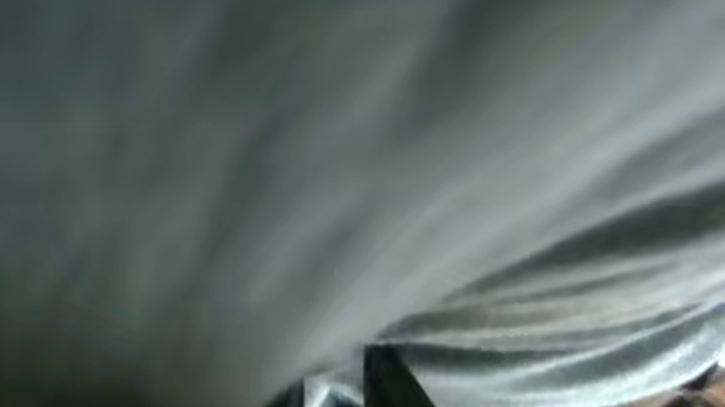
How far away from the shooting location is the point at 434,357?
11.5cm

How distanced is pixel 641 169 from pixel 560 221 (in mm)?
19

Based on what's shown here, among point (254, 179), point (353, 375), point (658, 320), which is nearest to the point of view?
point (254, 179)

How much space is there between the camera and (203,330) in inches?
3.26

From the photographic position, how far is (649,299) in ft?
0.401

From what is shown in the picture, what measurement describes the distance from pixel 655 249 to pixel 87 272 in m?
0.114

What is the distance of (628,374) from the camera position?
0.447ft

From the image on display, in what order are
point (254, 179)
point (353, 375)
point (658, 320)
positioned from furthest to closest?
point (658, 320) → point (353, 375) → point (254, 179)

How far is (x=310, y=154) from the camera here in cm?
7.8

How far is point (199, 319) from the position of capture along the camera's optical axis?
0.270 feet

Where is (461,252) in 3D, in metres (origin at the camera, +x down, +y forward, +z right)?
(0.010, 0.103, 0.020)

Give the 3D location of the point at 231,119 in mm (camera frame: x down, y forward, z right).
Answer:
(-12, 71, -19)

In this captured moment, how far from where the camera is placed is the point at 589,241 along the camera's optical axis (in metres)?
0.113

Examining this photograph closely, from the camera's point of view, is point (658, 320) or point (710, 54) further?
point (658, 320)

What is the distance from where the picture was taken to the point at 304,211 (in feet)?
0.271

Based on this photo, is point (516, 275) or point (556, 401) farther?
point (556, 401)

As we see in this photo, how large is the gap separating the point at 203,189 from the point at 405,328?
53mm

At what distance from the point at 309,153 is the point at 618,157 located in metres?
0.065

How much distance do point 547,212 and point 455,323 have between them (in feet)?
0.100

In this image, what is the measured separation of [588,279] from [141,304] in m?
0.091

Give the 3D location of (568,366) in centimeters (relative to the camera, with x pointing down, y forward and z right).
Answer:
(4.1, 12.9, 5.2)

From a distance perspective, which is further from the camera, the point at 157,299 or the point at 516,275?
the point at 516,275

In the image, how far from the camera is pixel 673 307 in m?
0.129
